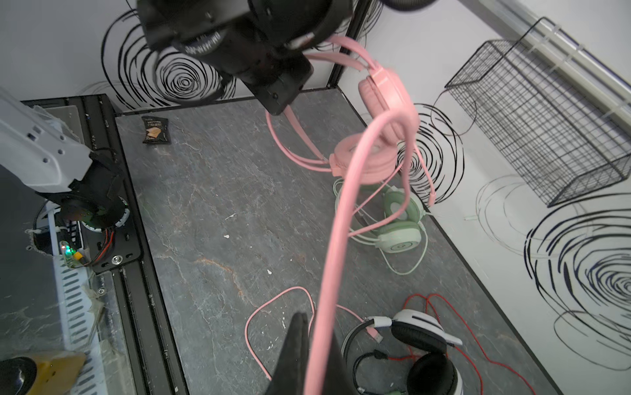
How far does the camera sit from the spot at pixel (447, 269)? Report lengths in m. Return JSON.
=> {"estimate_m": 0.615}
Compute the depth of the spot at pixel (537, 372) in camera coordinates. Report lengths in m. Return JSON.
=> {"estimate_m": 0.548}
What's the distance to the spot at pixel (74, 130) from the camera position? Report lengths in m. Return JSON.
=> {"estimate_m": 0.481}
Length of the straight line joining the spot at pixel (149, 198) and the spot at pixel (94, 287)? Report lengths in m. Return JSON.
=> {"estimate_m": 0.171}
